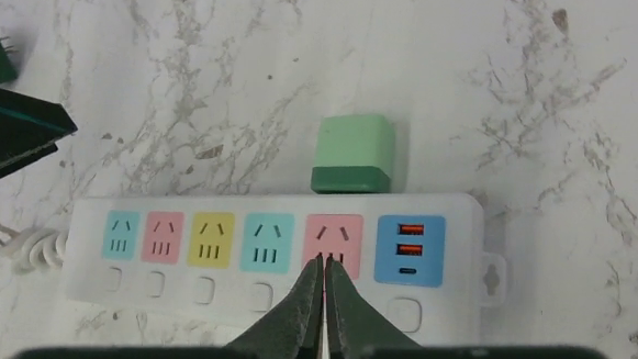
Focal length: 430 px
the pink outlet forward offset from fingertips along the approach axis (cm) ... 5.3
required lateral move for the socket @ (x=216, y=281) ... left
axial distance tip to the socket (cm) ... 5.3
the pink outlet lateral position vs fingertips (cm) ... 1.2 right
